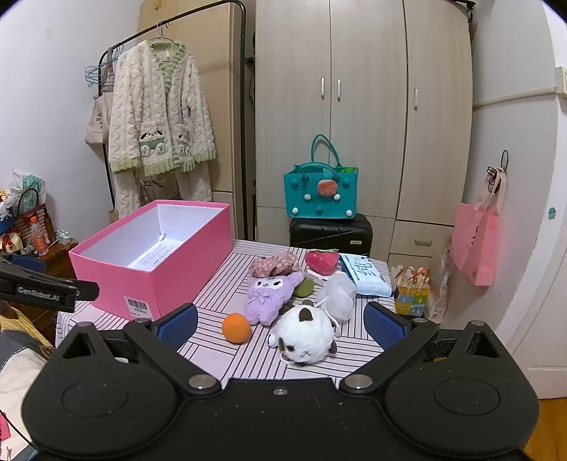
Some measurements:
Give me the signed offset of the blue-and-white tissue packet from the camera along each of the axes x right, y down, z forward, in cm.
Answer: (15.1, 4.5, 48.5)
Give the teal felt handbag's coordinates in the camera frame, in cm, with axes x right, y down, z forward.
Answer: (15.5, -21.1, 99.5)
